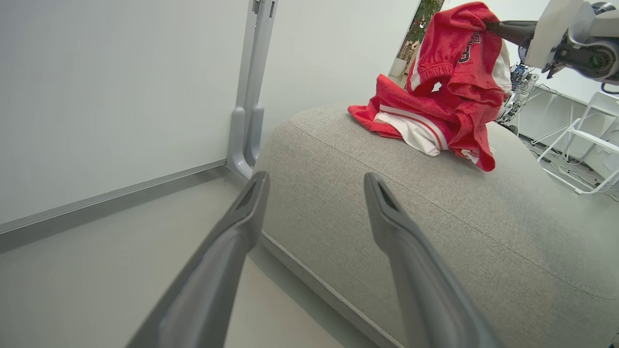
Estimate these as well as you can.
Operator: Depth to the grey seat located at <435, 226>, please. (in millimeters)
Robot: Roughly 293 mm from the viewpoint.
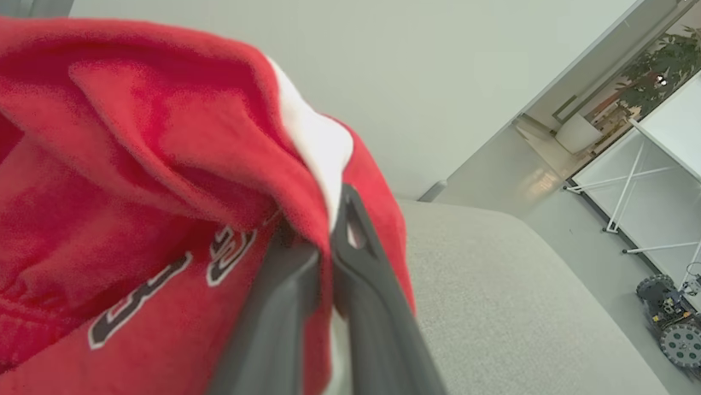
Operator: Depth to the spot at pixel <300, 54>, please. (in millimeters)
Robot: Roughly 621 mm from the viewpoint.
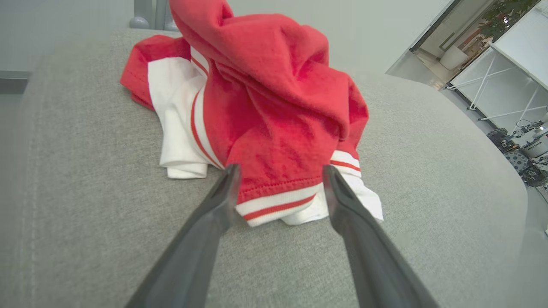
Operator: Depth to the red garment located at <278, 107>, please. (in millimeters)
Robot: Roughly 116 mm from the viewpoint.
